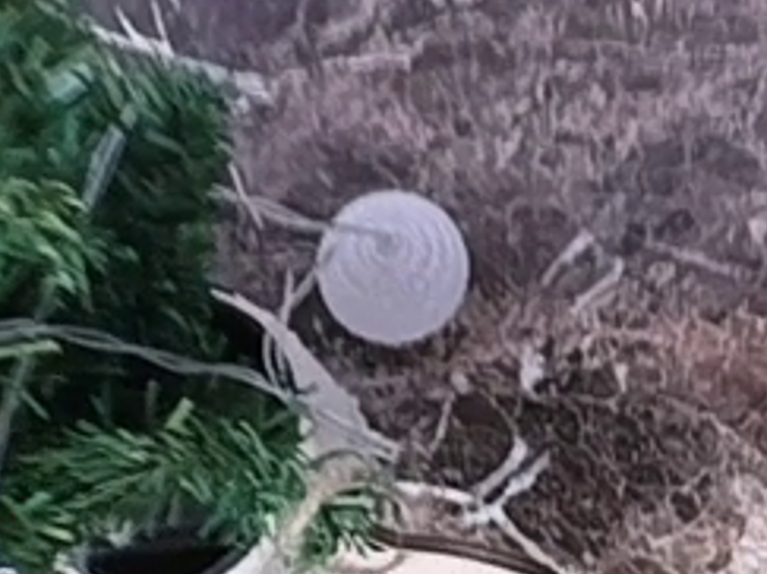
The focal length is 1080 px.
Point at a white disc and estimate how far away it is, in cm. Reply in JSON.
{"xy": [396, 253], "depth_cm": 33.8}
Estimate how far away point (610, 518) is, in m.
0.32
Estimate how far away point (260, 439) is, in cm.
21.0
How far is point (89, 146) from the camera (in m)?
0.21
